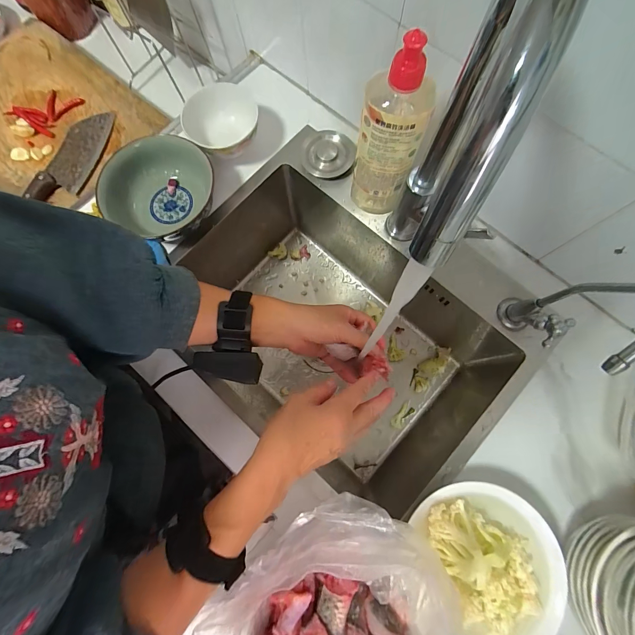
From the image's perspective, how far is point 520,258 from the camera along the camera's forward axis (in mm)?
459

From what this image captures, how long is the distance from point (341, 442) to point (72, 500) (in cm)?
20.7

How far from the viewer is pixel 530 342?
42.8 centimetres

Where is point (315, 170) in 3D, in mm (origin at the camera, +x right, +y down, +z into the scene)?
(-4, -224, 481)

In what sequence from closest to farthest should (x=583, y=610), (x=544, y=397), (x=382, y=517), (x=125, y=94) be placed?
(x=382, y=517) < (x=583, y=610) < (x=544, y=397) < (x=125, y=94)

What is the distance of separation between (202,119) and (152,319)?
1.160ft

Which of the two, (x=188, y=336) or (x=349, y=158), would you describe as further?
(x=349, y=158)

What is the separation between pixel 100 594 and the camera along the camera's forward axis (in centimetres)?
25.1

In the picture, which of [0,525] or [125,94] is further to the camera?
[125,94]

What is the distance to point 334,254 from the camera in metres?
0.661

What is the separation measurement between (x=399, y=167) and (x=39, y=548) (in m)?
0.455

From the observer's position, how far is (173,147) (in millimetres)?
455

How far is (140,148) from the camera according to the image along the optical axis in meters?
0.450

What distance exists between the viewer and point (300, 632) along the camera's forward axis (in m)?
0.321

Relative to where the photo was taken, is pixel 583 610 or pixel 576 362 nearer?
pixel 583 610

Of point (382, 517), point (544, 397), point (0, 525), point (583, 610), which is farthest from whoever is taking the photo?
point (544, 397)

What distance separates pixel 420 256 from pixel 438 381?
0.484 meters

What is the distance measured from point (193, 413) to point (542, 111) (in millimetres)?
551

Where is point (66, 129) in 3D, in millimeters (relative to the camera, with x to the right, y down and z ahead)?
(-481, -360, 606)

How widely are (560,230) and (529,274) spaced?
6.6cm

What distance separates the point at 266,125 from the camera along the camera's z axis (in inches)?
19.80

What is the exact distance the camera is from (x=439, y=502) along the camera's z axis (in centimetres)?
35.3

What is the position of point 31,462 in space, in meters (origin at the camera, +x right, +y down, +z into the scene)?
(-0.182, 0.092, 0.202)
